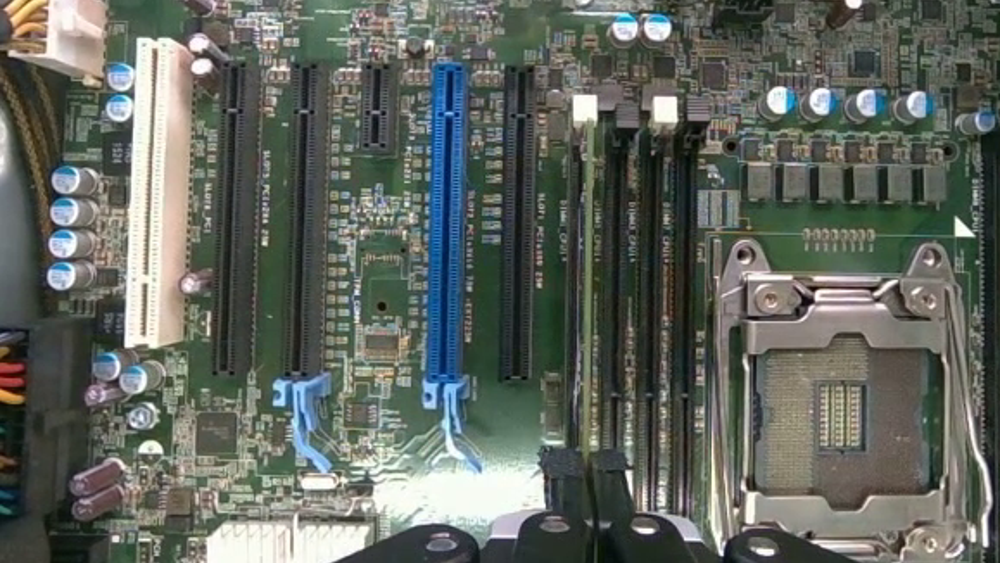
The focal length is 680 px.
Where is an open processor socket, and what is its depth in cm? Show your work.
Pixel: (841, 399)
Edges: (714, 412), (974, 417)
Size in the image = sqrt((974 - 714)^2 + (417 - 412)^2) = 260 px
Actual size ≈ 7.7 cm
Distance = focal length * actual size / size in the image = 680 * 7.7 / 260 = 20.1 cm
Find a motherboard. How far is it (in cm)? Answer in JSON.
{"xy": [389, 297], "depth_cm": 20.1}
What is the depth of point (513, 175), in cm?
20.1
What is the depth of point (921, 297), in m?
0.198
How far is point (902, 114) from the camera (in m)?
0.203
